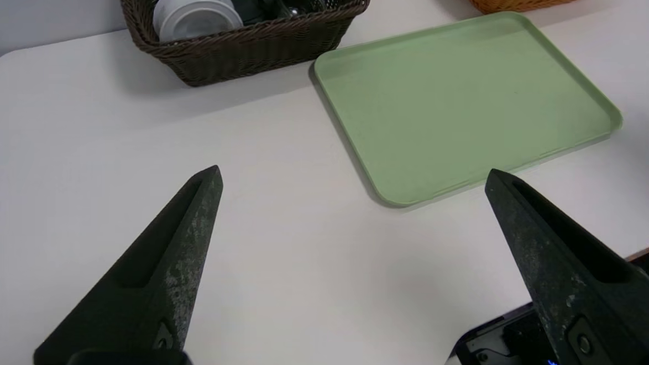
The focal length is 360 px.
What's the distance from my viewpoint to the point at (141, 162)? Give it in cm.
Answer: Somewhere near 43.9 centimeters.
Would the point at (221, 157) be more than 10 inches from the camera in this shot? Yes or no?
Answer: yes
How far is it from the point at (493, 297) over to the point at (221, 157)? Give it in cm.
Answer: Around 35.0 centimeters.
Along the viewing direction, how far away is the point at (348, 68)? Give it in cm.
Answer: The point at (348, 68) sits about 52.7 centimeters away.
